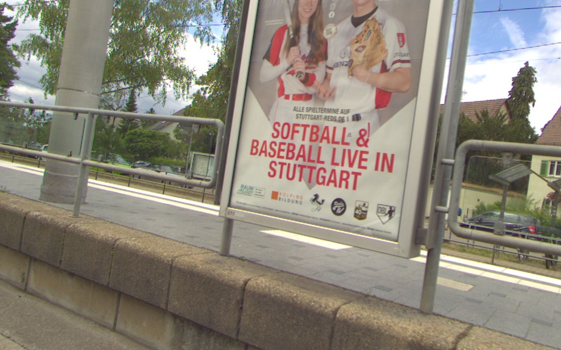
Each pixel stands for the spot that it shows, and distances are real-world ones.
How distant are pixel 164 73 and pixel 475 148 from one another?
88.2ft

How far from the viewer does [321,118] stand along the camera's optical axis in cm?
253

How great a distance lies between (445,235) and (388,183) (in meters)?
0.40

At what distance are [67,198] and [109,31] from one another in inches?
69.0

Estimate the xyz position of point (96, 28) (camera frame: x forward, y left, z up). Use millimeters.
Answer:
(4614, 1851, 1433)

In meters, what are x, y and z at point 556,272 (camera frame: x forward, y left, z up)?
(11.12, -7.43, -2.53)

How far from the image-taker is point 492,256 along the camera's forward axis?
12579 mm

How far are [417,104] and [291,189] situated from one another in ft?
2.88

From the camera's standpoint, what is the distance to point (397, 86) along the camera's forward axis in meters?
2.31

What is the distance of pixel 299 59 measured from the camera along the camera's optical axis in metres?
2.67

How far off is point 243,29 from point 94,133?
173cm

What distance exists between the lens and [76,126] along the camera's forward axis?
15.0 ft

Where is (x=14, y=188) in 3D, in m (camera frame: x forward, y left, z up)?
(5.34, 3.03, -0.15)

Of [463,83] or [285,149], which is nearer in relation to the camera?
[463,83]

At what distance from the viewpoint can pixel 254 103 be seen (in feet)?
9.38

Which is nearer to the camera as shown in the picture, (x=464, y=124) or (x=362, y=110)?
(x=464, y=124)

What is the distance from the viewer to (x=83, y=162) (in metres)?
3.88

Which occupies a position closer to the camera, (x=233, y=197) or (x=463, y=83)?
(x=463, y=83)

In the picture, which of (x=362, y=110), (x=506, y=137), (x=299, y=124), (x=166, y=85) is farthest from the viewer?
(x=506, y=137)

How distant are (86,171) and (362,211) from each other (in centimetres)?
258

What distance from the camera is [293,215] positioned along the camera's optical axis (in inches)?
102

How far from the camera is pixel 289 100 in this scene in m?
2.69

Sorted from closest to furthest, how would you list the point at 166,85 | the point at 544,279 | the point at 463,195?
1. the point at 463,195
2. the point at 544,279
3. the point at 166,85
